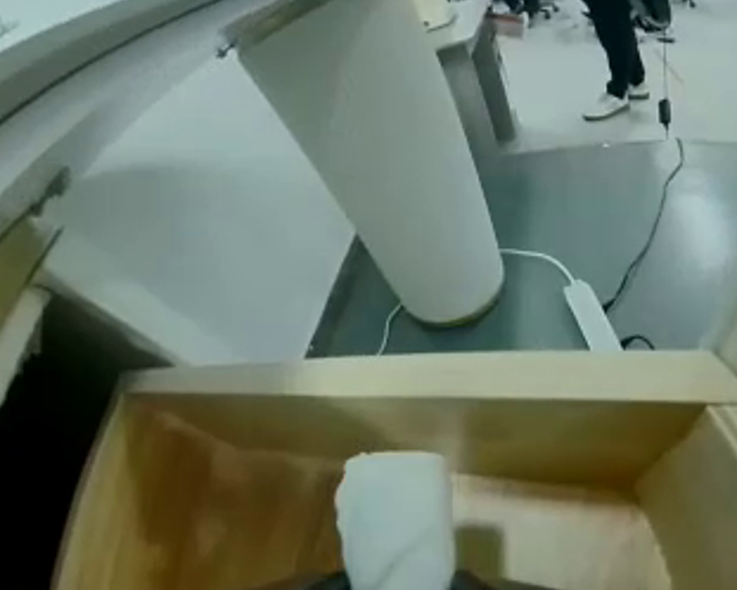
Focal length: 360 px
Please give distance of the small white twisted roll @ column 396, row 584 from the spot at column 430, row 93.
61.1 centimetres
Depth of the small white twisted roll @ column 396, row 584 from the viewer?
7.4 centimetres
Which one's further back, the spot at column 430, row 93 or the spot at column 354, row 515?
the spot at column 430, row 93
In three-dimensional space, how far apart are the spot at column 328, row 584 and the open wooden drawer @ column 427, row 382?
6.4 centimetres
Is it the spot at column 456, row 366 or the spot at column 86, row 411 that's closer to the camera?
the spot at column 456, row 366
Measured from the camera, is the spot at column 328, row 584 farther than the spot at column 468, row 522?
nope
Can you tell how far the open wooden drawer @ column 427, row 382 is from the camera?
10.0 centimetres
